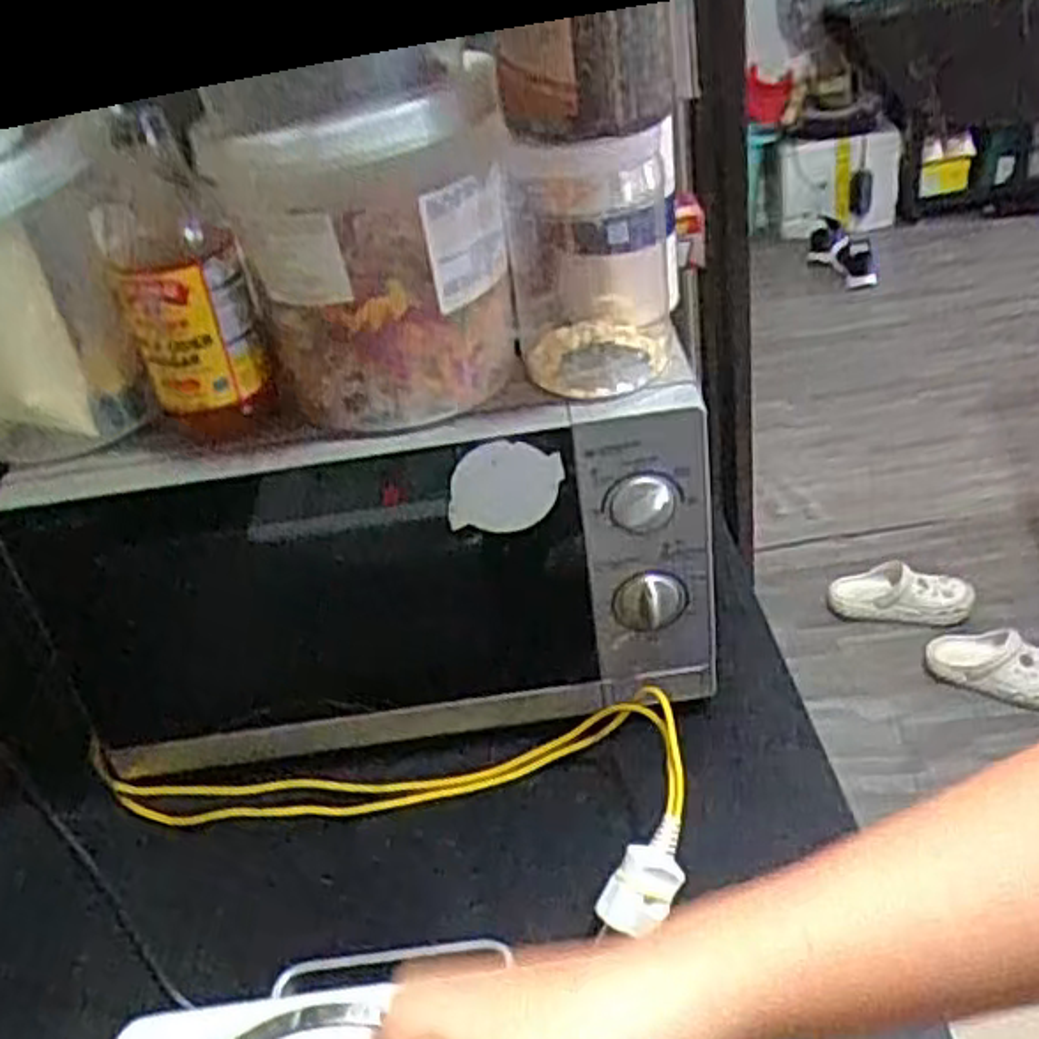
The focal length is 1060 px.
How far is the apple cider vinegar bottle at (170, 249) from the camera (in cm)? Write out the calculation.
Opposite edges: (117, 106), (233, 431)
Real span ~ 20.3 cm
Span in pixels = sqrt((233 - 117)**2 + (431 - 106)**2) = 345 px
Depth = focal length * real span / span in pixels = 1060 * 20.3 / 345 = 62.4 cm
